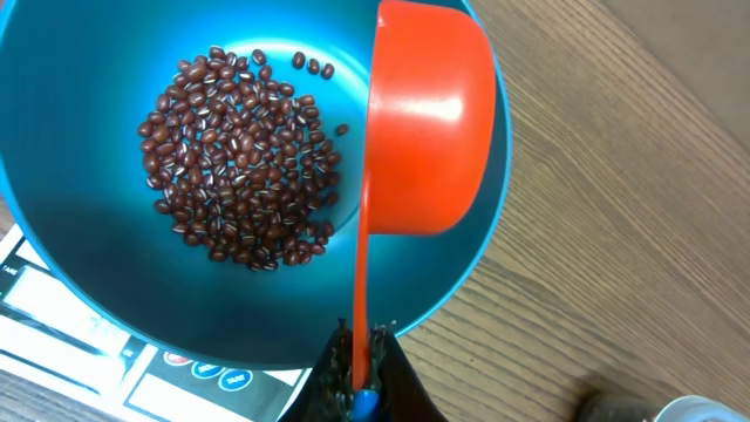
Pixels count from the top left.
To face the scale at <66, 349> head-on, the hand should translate 5.4 inches left and 2.2 inches down.
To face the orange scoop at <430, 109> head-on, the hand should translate 0.5 inches right and 2.2 inches up.
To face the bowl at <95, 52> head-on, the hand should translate 3.8 inches left and 2.6 inches up.
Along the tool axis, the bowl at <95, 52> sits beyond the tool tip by 2.8 inches.
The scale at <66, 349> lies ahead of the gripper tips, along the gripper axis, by 2.1 inches.
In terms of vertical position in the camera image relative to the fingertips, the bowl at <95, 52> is further up.
